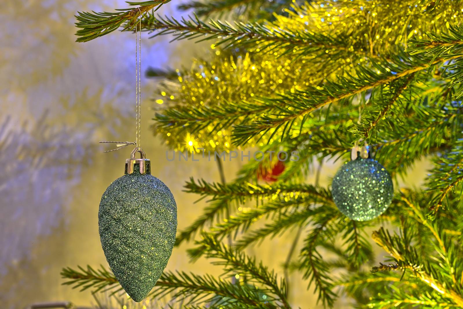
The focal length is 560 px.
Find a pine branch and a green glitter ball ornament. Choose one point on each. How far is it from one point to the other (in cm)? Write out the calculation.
Pine branch: pixel (326, 97), depth ~ 33.9 cm
Green glitter ball ornament: pixel (137, 227), depth ~ 32.1 cm
Difference across the image ~ 13.4 cm
Depth difference = 33.9 - 32.1 = 1.8 cm
Total distance = sqrt(difference across the image**2 + depth difference**2) = sqrt(13.4**2 + 1.8**2) = 13.5 cm
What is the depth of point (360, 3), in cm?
36.8
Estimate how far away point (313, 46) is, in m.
0.371
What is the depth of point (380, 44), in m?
0.385
